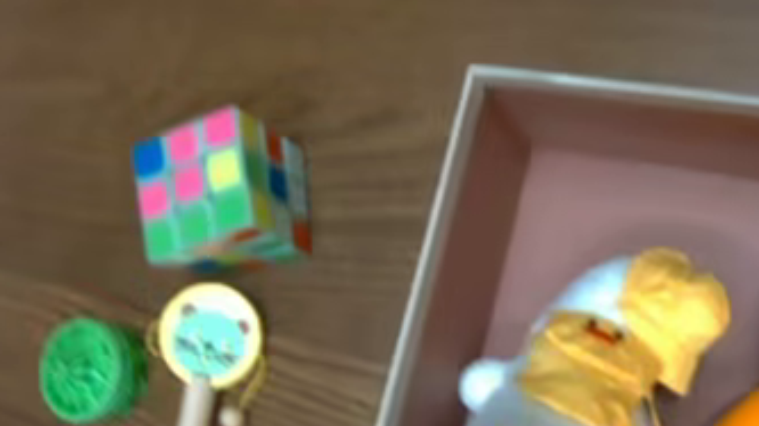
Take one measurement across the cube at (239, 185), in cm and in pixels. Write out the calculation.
Actual span: about 7.8 cm
Edge pixels: (137, 199), (306, 177)
Span in pixels = sqrt((306 - 137)^2 + (199 - 177)^2) = 170 px
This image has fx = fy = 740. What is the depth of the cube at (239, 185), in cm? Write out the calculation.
Depth = focal length * actual span / span in pixels = 740 * 7.8 / 170 = 34.0 cm
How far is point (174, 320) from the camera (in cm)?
35.9
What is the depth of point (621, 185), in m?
0.311
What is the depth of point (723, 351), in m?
0.287
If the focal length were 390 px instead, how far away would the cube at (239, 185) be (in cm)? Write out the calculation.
Depth = focal length * actual span / span in pixels = 390 * 7.8 / 170 = 17.9 cm
